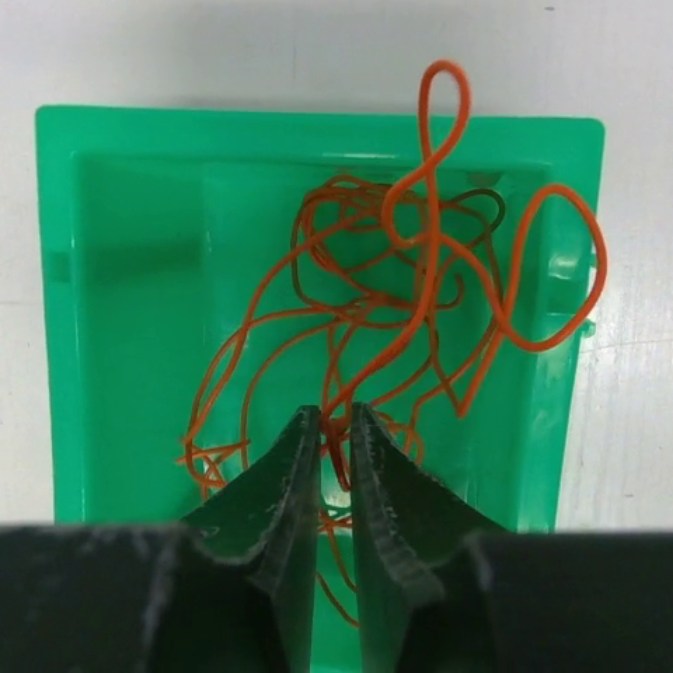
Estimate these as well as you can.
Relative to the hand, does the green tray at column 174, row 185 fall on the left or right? left
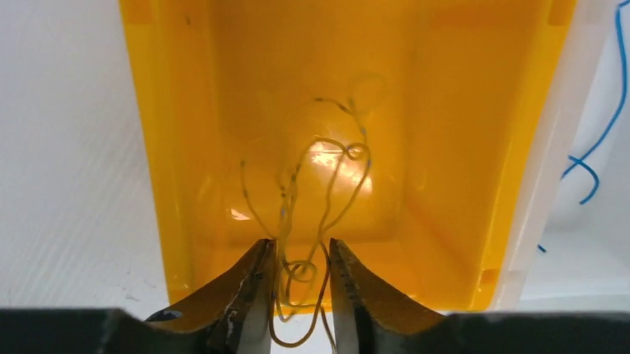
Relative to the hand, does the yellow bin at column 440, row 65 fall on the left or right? right
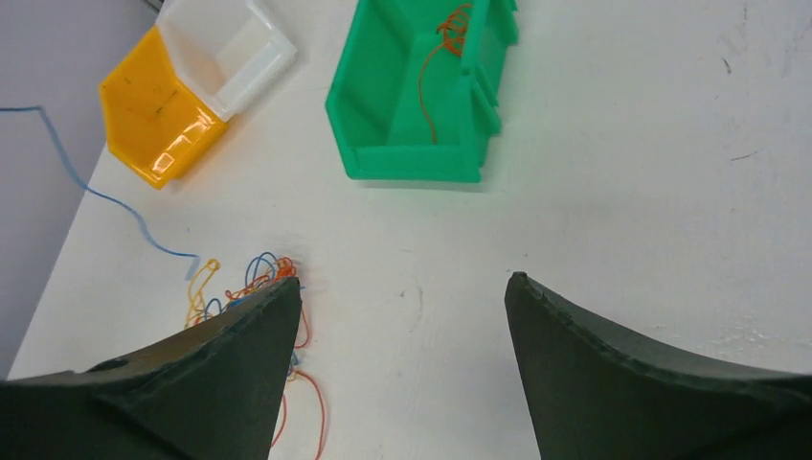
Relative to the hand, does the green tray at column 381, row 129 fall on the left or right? left
